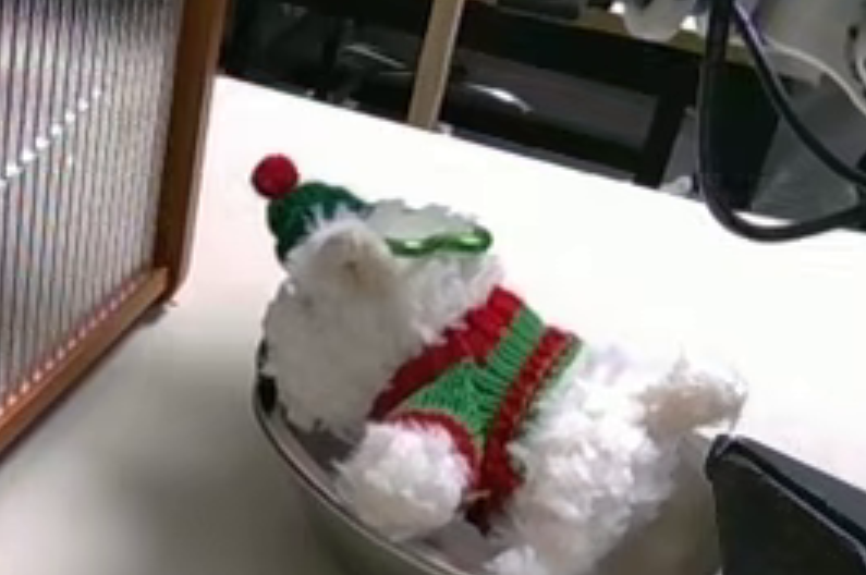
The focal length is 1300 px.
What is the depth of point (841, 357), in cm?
57.5
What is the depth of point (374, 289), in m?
0.365
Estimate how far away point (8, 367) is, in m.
0.379
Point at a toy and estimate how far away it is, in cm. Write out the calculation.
Location: (485, 413)
Endpoints: (282, 290), (657, 515)
Span in the image = sqrt((657 - 282)^2 + (515 - 290)^2) = 437 px
True span: about 12.7 cm
Distance = focal length * true span / span in the image = 1300 * 12.7 / 437 = 37.8 cm
